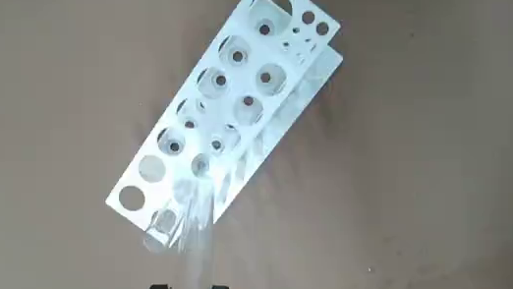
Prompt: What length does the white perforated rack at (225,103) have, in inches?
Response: Best guess, 8.7 in.

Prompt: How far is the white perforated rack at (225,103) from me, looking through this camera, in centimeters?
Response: The white perforated rack at (225,103) sits about 29.2 cm away.

